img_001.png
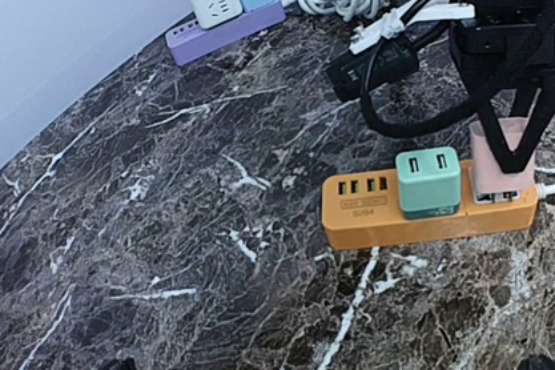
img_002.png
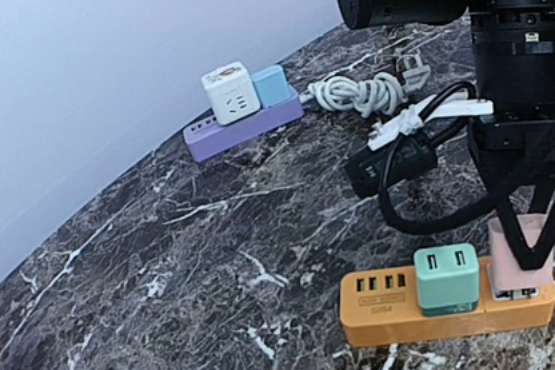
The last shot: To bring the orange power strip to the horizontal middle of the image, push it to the left.
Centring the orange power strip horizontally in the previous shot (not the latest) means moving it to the left.
